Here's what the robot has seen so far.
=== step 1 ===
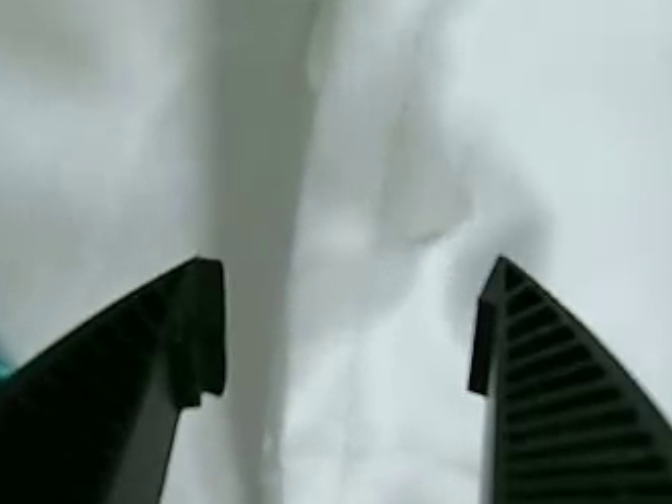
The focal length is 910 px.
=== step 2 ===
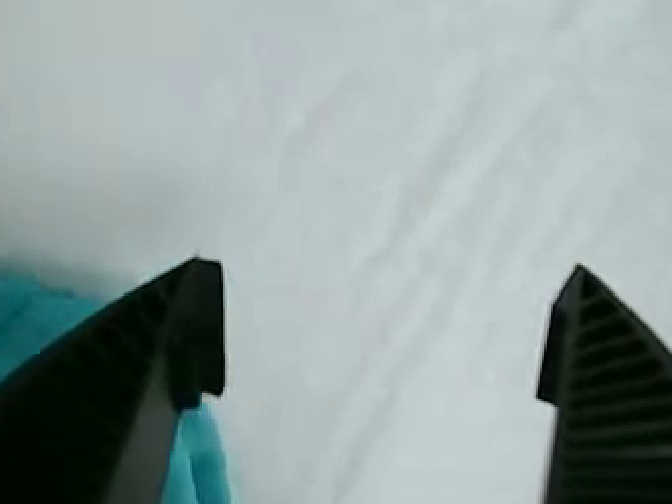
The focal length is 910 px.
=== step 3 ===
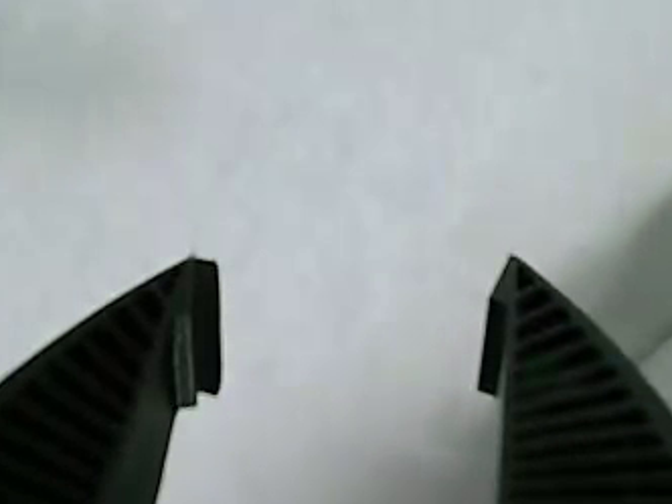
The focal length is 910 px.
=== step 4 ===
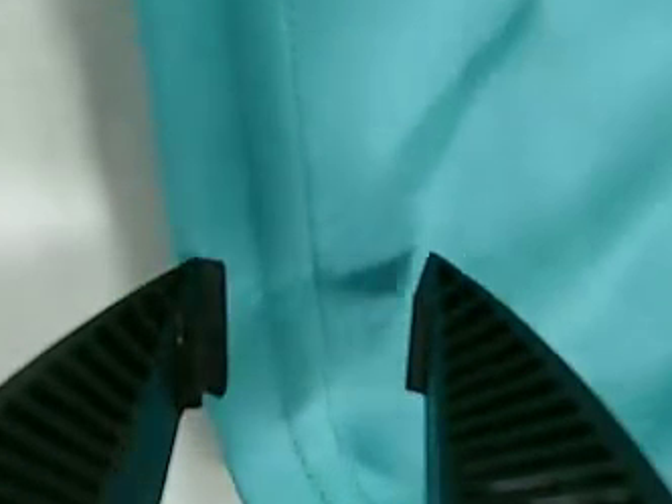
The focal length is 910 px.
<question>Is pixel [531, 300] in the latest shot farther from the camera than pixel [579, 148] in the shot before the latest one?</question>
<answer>No</answer>
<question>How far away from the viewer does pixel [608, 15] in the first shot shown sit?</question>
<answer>Around 14.0 cm</answer>
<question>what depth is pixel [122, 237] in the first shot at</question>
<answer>Around 15.4 cm</answer>
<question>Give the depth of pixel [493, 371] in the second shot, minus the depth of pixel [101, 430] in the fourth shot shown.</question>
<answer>11.0 cm</answer>
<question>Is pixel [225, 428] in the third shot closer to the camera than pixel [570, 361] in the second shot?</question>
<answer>No</answer>
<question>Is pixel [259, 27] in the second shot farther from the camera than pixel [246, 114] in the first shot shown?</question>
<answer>Yes</answer>
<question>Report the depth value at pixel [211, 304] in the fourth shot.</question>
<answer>Around 12.6 cm</answer>
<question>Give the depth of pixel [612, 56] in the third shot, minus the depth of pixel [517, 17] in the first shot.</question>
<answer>4.4 cm</answer>
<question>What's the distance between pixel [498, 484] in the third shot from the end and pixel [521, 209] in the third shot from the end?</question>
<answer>Around 6.9 cm</answer>
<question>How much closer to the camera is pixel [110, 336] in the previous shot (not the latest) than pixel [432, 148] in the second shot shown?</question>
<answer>7.1 cm</answer>
